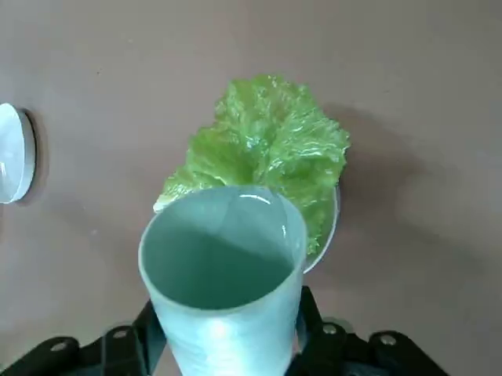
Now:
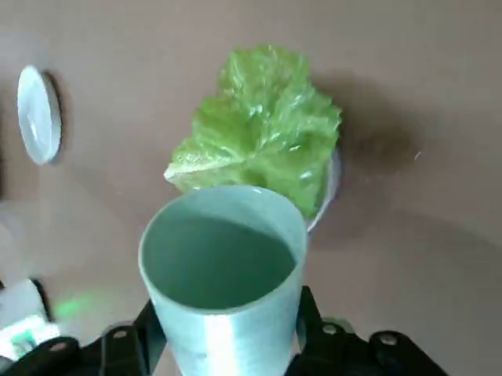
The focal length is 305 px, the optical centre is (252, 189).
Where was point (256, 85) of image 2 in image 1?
[255, 114]
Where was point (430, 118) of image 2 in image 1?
[428, 148]
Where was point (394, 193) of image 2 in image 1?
[397, 224]
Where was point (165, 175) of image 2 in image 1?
[154, 207]
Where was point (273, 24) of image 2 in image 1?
[266, 61]
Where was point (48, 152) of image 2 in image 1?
[17, 190]
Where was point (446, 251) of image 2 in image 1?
[457, 284]
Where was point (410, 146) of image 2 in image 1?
[410, 175]
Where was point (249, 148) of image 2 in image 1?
[246, 180]
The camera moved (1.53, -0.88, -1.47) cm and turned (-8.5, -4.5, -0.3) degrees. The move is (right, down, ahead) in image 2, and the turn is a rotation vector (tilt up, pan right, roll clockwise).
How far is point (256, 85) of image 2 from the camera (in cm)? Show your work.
In image 1: (255, 114)
Lens distortion: small
Without the rotation = (255, 114) rotated by (8.5, 4.5, 0.3) degrees = (280, 63)
Disparity in x = 280 - 256 = 24 px
Pixels from centre = 280 - 252 = 28 px
Depth = (focal length · move right - pixels from centre · move ahead) / disparity = (305 · 1.53 - 28 · (-1.47)) / 24 = (466.65 - (-41.16)) / 24 = 507.81 / 24 = 21.2 cm
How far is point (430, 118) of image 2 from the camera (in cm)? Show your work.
In image 1: (428, 148)
Lens distortion: small
Without the rotation = (428, 148) rotated by (8.5, 4.5, 0.3) degrees = (468, 98)
Disparity in x = 468 - 430 = 38 px
Pixels from centre = 468 - 252 = 216 px
Depth = (focal length · move right - pixels from centre · move ahead) / disparity = (305 · 1.53 - 216 · (-1.47)) / 38 = (466.65 - (-317.52)) / 38 = 784.17 / 38 = 20.6 cm
